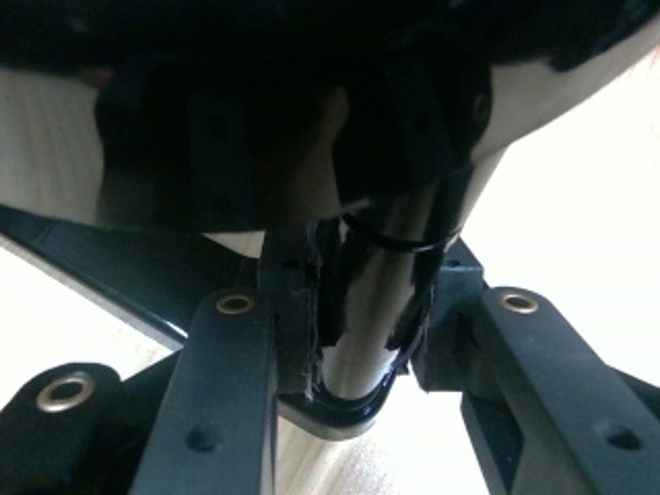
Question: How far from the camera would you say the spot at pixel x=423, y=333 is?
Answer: About 0.086 m from the camera.

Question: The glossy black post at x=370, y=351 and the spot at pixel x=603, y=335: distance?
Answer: Looks like 0.086 m.

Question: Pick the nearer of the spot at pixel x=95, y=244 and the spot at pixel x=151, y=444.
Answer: The spot at pixel x=151, y=444 sits closer.

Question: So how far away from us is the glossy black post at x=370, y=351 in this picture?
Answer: 0.086 m from the camera.

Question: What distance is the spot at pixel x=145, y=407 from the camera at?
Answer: It's roughly 0.065 m from the lens.

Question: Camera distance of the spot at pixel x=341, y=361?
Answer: I'd estimate 0.090 m.

